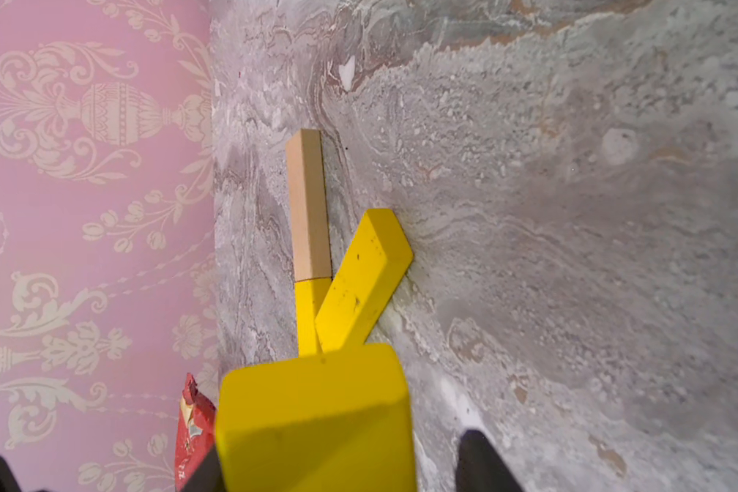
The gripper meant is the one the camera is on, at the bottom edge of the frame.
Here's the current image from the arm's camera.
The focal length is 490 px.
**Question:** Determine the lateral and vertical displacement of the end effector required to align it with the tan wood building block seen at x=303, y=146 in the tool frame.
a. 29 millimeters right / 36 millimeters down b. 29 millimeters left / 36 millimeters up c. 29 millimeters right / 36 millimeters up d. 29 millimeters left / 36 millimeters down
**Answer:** d

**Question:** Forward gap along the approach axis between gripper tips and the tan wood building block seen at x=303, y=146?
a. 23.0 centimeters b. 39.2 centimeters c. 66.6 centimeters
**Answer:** a

